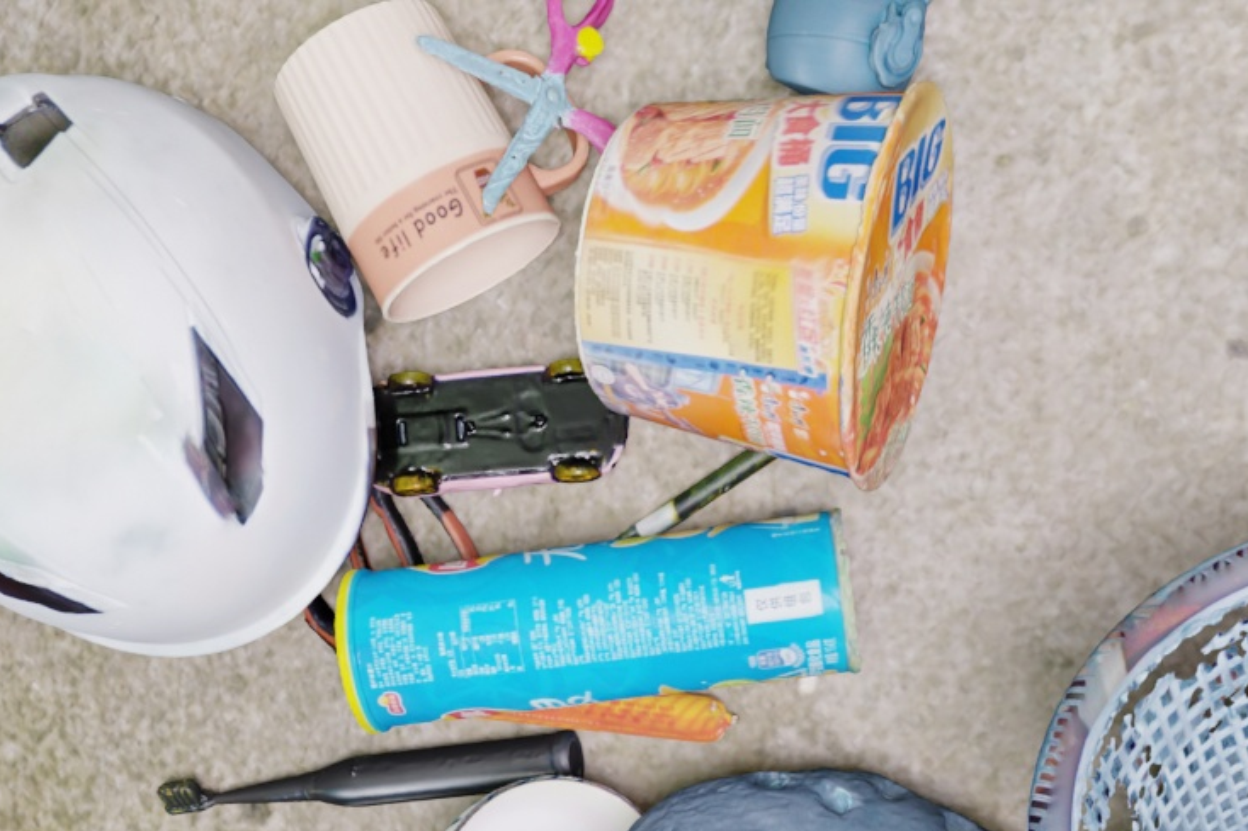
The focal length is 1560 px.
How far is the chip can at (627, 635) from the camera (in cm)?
65.5
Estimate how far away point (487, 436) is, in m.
0.67
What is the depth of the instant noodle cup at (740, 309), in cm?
60.0
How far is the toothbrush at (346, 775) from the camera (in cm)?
73.2
